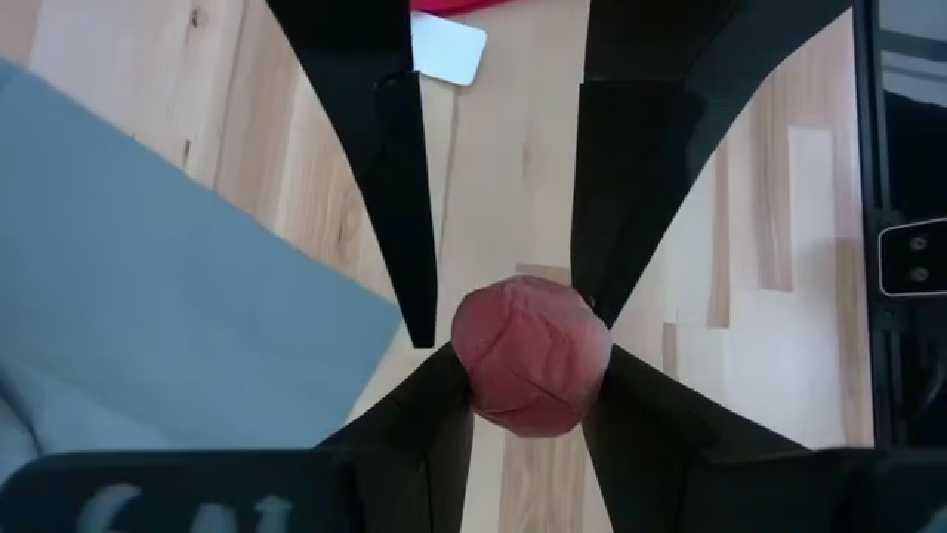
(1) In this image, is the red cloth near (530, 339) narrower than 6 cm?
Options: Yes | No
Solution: Yes
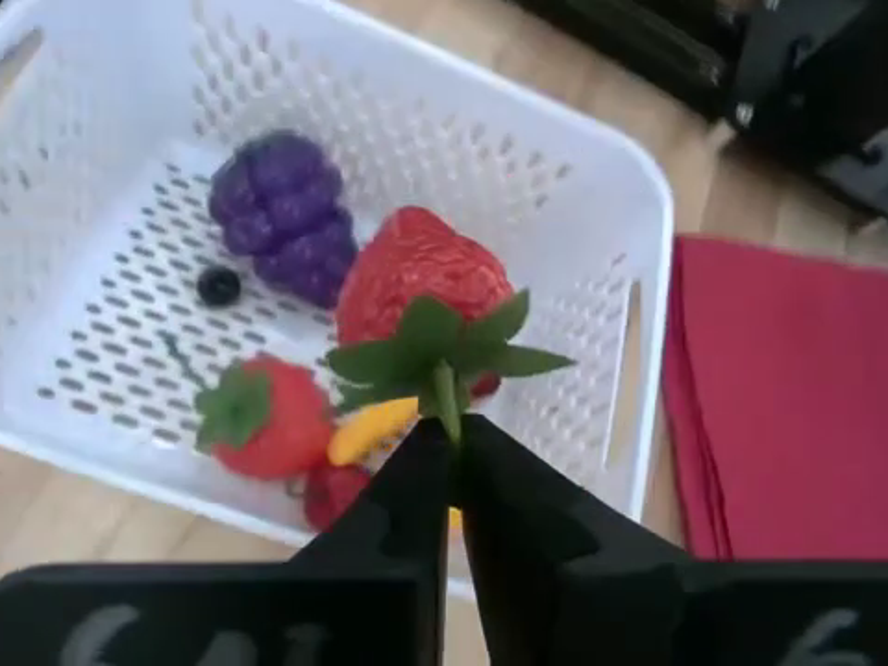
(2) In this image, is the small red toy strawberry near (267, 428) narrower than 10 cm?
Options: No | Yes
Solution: Yes
